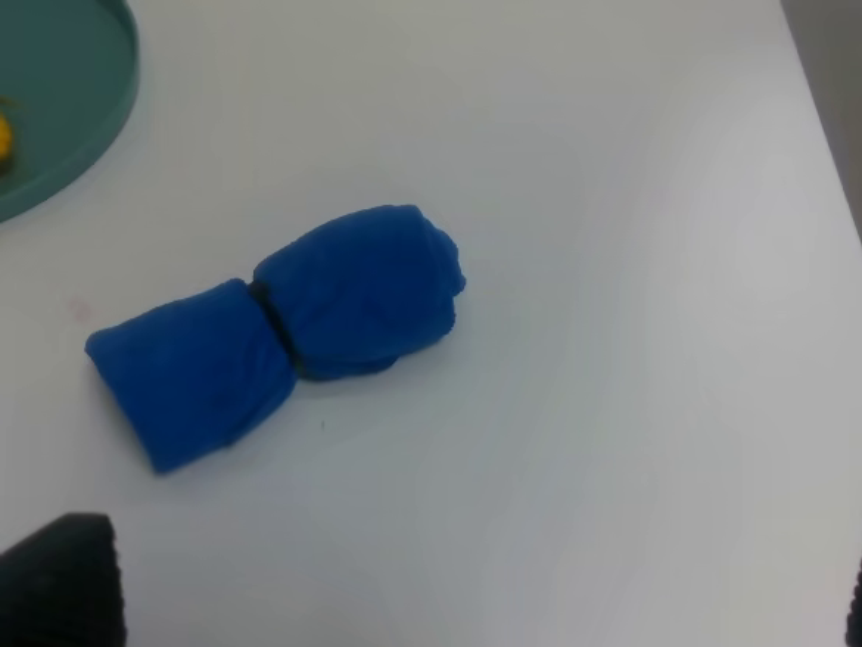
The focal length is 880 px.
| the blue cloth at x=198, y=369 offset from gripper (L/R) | 11.3 cm to the left |
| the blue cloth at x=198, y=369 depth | 36.0 cm |
